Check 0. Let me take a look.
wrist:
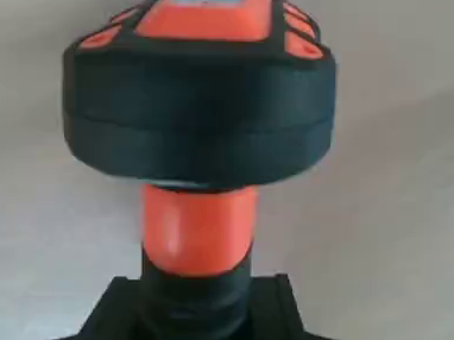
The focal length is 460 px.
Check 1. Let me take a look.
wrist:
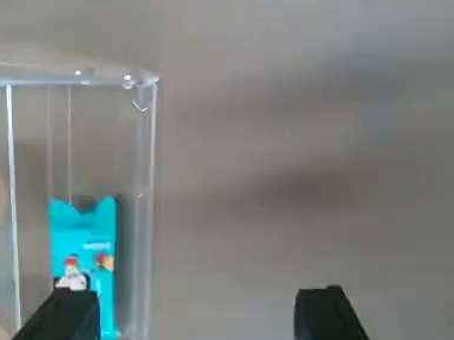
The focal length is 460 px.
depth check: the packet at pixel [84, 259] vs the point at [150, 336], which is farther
The point at [150, 336]
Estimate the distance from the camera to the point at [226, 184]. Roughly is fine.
Roughly 364mm
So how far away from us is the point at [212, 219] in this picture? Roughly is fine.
Roughly 374mm
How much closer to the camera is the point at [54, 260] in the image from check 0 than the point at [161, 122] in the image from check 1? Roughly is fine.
73mm
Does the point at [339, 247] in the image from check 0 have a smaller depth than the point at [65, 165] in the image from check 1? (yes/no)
Yes
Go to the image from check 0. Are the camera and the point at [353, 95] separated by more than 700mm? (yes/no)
No
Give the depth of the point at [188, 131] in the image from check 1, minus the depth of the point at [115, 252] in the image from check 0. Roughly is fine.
64mm
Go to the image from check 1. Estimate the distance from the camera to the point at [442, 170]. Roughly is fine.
Roughly 330mm
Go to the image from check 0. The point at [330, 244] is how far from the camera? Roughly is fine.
Roughly 328mm
